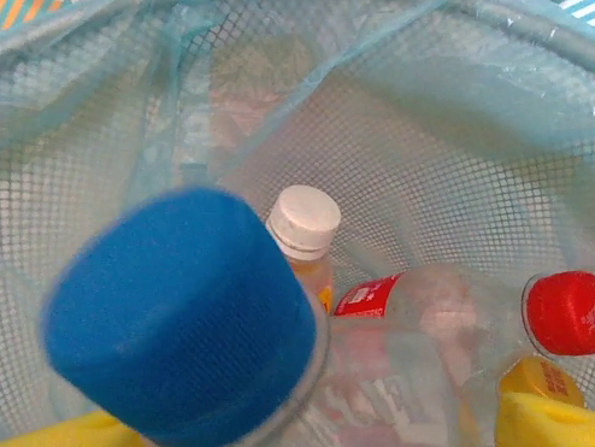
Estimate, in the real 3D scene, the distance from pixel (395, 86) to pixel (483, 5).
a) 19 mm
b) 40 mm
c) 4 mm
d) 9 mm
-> b) 40 mm
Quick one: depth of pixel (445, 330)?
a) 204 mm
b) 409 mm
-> a) 204 mm
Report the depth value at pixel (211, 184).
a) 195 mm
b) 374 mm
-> a) 195 mm
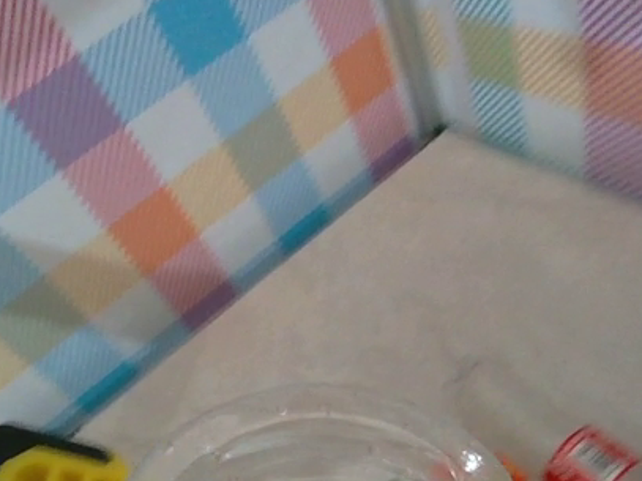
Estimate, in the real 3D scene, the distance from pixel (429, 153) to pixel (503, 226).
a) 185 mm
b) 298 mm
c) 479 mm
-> a) 185 mm
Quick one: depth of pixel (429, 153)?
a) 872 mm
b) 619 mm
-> a) 872 mm
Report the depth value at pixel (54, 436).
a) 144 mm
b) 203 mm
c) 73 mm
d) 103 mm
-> b) 203 mm
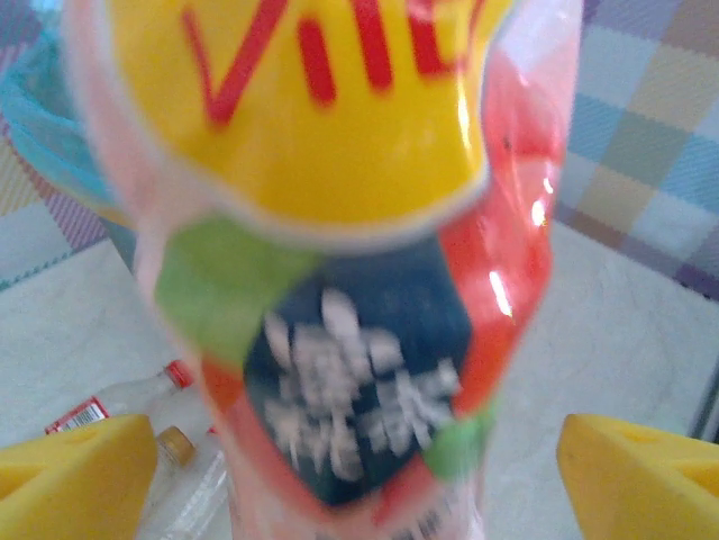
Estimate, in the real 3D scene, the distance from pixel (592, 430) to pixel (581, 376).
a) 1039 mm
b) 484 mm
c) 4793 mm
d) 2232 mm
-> b) 484 mm
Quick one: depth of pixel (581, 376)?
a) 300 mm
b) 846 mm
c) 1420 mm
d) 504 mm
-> d) 504 mm
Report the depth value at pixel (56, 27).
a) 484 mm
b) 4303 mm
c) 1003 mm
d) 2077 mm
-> a) 484 mm
